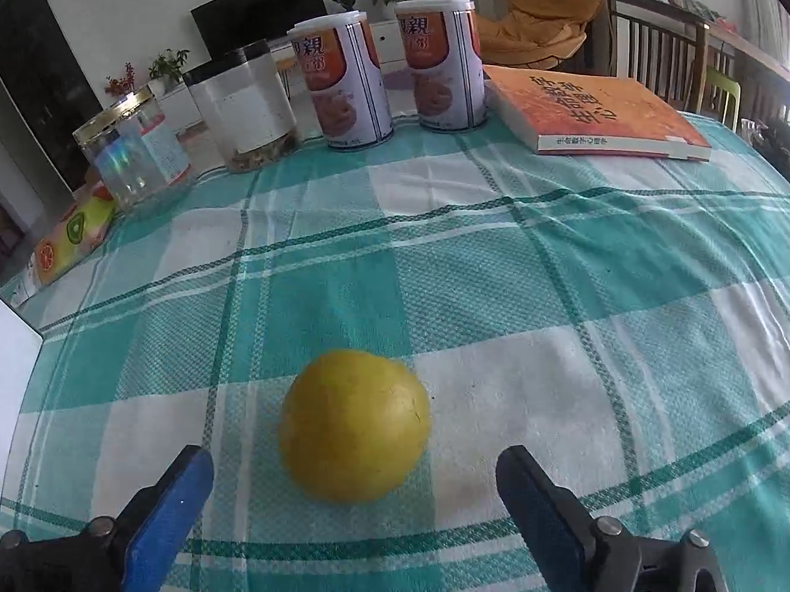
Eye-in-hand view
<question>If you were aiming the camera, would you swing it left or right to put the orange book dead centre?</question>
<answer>right</answer>
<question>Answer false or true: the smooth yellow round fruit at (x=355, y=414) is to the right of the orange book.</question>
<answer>false</answer>
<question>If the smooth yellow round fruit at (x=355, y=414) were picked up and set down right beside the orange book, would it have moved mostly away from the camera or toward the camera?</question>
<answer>away from the camera</answer>
